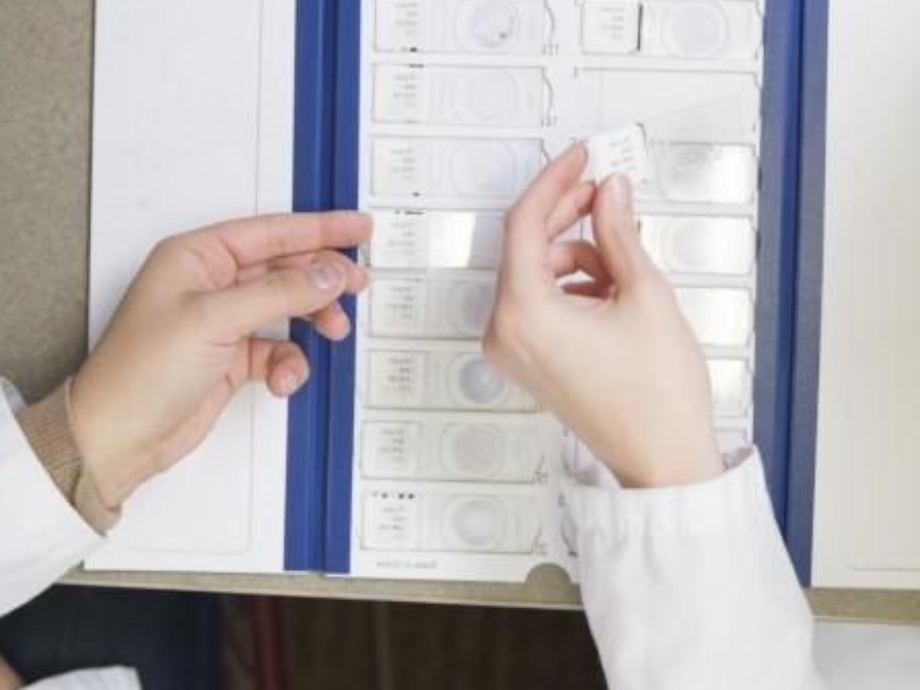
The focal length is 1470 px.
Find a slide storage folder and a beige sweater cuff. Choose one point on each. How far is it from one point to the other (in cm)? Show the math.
Slide storage folder: pixel (527, 54), depth ~ 66.9 cm
Beige sweater cuff: pixel (64, 456), depth ~ 62.3 cm
Offset in the image plane ~ 26.2 cm
Depth offset = 66.9 - 62.3 = 4.6 cm
Straight-line distance = sqrt(offset in the image plane**2 + depth offset**2) = sqrt(26.2**2 + 4.6**2) = 26.6 cm
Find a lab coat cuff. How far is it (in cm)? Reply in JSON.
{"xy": [674, 503], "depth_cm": 58.3}
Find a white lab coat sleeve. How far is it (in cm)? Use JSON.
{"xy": [700, 621], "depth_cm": 57.8}
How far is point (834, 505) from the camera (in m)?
0.671
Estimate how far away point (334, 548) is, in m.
0.674
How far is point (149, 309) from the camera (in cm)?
63.9
